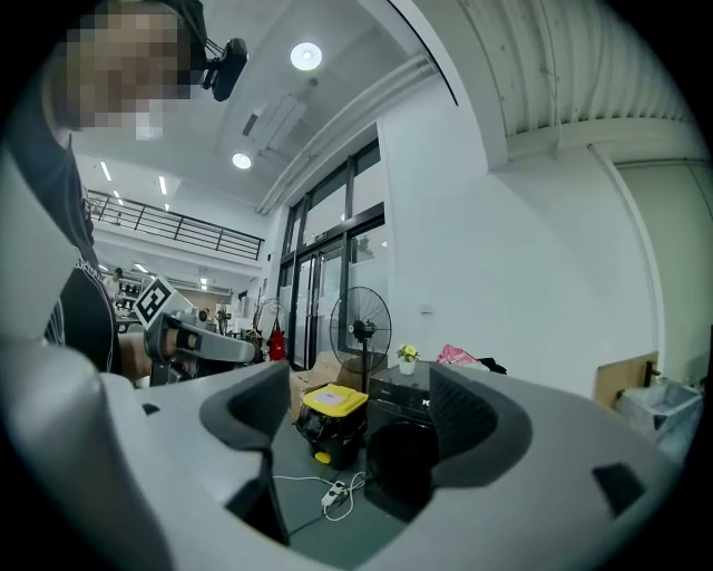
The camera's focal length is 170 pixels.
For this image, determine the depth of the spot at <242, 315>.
about 4.37 metres
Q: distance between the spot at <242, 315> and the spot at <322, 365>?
about 3.88 metres
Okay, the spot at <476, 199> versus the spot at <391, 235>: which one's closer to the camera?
the spot at <476, 199>
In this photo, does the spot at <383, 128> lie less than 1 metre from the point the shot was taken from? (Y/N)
N
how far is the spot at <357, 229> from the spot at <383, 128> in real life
about 1.83 metres
